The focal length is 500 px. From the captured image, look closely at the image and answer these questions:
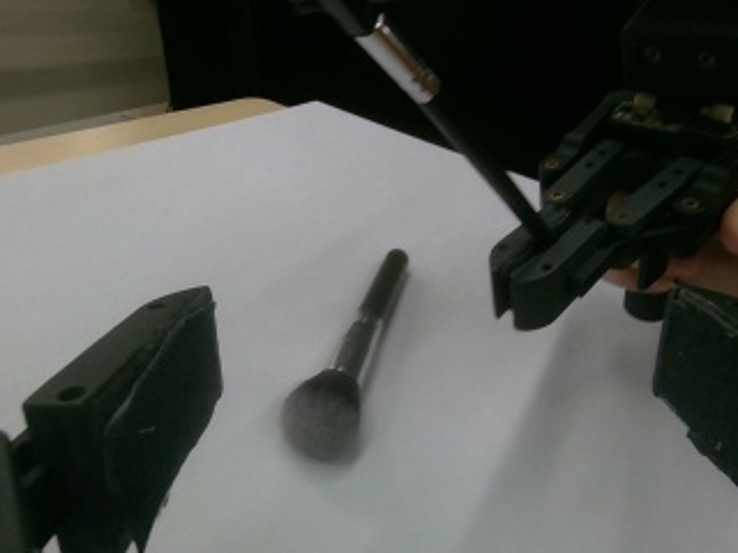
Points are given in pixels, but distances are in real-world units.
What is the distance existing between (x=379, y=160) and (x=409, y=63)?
1.351ft

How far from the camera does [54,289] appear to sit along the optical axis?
0.912 ft

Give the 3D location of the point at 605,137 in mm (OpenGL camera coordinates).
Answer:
(99, 59, -206)

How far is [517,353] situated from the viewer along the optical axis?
29.0 centimetres

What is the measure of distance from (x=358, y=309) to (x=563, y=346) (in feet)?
0.42

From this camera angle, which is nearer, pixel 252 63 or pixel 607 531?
pixel 607 531

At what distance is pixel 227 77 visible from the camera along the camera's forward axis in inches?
54.36

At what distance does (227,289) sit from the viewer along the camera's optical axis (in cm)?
30.0

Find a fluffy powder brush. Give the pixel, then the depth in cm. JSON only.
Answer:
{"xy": [351, 355], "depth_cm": 24.2}

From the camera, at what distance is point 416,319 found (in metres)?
0.30

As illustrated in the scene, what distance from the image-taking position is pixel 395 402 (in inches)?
9.72

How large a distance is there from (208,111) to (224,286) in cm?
37.4

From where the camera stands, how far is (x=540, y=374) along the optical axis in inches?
10.95

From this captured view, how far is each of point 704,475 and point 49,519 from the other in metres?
0.27

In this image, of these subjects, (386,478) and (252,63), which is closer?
(386,478)

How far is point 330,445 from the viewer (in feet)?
0.68

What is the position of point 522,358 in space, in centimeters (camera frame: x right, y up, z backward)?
(8.9, -4.7, -28.7)

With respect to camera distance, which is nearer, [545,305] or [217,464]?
[545,305]
